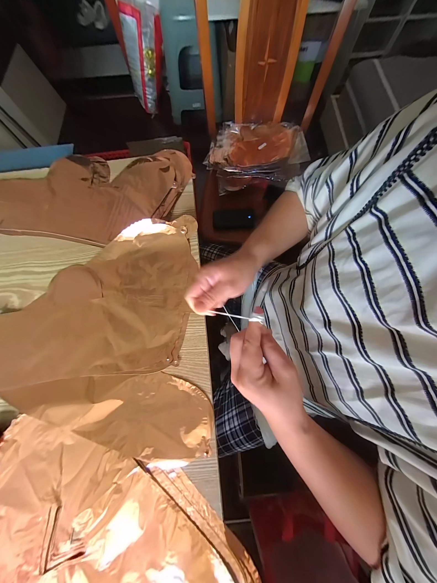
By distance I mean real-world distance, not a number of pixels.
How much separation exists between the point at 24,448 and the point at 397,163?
1.930ft

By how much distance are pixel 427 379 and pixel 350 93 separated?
1.799 metres

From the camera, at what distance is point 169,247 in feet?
1.196

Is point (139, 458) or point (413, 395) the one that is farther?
point (139, 458)

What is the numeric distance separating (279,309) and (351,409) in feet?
0.593

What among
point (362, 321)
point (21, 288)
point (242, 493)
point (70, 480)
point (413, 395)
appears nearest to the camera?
point (413, 395)

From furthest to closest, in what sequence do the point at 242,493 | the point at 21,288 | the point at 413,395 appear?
the point at 242,493 > the point at 21,288 > the point at 413,395

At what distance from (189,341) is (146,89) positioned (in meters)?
2.149

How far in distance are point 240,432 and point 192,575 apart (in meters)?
0.245

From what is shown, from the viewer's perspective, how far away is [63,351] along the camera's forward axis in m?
0.325

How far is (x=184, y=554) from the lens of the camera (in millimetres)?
258

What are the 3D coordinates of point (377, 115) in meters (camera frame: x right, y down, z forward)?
(1.097, -1.217, 1.323)

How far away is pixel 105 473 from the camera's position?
277 mm

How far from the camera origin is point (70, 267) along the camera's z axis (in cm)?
36.7

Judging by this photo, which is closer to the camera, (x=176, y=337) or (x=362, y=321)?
(x=362, y=321)

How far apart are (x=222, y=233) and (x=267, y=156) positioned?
1.038 feet

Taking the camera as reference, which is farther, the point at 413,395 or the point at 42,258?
the point at 42,258

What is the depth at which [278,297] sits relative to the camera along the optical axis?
14.51 inches

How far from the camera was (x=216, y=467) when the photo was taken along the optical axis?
27.9 cm

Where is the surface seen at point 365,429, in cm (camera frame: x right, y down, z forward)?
(17.4, 16.4, 22.8)

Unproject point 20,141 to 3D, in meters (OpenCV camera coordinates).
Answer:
(-0.941, -0.713, 0.913)

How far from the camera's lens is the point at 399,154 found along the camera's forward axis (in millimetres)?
175

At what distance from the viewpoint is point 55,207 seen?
40.3cm
